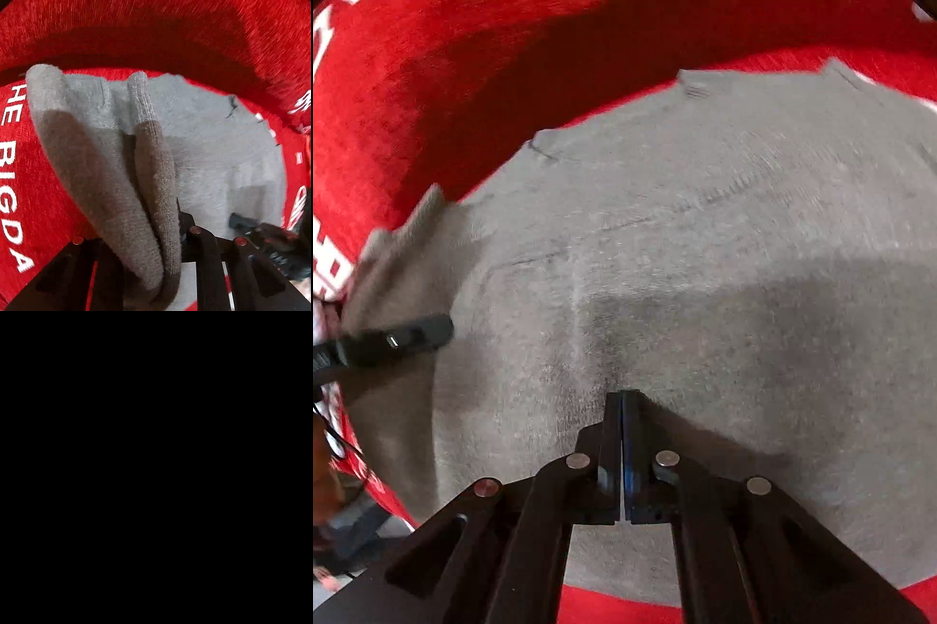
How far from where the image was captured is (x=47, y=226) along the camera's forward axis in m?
0.12

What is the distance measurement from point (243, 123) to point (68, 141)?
0.25 metres

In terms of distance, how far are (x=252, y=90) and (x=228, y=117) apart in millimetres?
80

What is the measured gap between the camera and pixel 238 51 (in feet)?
0.38

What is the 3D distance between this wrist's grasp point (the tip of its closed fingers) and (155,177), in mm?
58

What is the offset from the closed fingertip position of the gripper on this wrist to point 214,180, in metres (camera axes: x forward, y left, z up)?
(0.041, -0.069, 0.010)

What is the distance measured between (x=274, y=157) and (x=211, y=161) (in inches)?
8.24

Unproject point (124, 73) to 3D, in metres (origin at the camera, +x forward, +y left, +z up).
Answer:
(0.165, 0.039, 0.105)

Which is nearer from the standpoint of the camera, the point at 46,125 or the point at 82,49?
the point at 46,125

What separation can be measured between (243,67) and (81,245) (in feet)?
0.80

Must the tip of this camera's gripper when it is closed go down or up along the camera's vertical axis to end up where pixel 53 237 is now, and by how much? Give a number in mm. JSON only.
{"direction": "down", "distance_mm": 46}

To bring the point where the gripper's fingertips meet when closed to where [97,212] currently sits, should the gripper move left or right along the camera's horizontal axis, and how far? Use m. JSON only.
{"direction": "left", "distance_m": 0.032}

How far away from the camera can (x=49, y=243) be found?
110mm

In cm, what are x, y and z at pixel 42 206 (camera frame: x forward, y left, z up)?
(11.7, 12.3, -5.2)

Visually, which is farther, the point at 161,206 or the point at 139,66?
the point at 139,66

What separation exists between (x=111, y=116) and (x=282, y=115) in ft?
1.40

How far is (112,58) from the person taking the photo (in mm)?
140

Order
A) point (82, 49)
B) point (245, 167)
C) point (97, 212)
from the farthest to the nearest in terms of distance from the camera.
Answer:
point (245, 167), point (82, 49), point (97, 212)

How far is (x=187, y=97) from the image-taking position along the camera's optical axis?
0.18 metres

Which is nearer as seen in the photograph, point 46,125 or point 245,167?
point 46,125

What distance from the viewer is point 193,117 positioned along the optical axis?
0.588 ft

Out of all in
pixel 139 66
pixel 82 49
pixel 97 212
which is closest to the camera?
pixel 97 212

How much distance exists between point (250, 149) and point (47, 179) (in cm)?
29.2

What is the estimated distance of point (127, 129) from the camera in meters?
0.13

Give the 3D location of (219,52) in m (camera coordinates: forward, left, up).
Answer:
(0.126, -0.070, 0.117)

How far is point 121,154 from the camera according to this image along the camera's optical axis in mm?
124

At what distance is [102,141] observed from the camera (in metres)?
0.12
